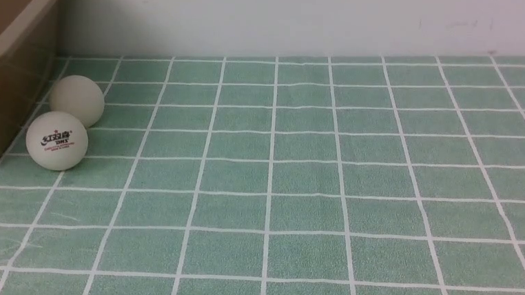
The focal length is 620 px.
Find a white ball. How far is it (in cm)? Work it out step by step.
Location: (75, 94)
Endpoints: (53, 85), (102, 111)
Apparent size = sqrt((102 - 53)**2 + (111 - 85)**2) = 55 px
Real size ~ 3.9 cm
Depth = focal length * real size / apparent size = 620 * 3.9 / 55 = 44.0 cm
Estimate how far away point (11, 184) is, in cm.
41.8
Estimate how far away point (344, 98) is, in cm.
50.1
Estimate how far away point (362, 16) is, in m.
0.545
